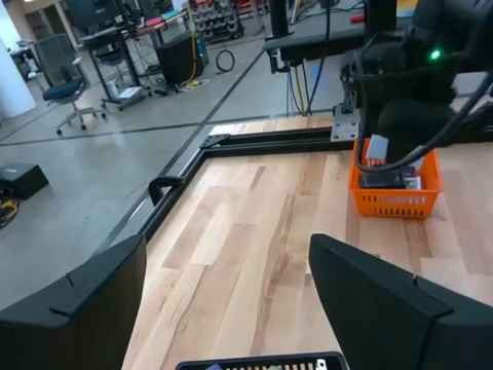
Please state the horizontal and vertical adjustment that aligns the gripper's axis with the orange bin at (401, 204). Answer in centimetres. You'd move 26.4 cm to the right and 11.9 cm down.
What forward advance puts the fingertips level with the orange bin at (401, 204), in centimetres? I'd say 32.3 cm.
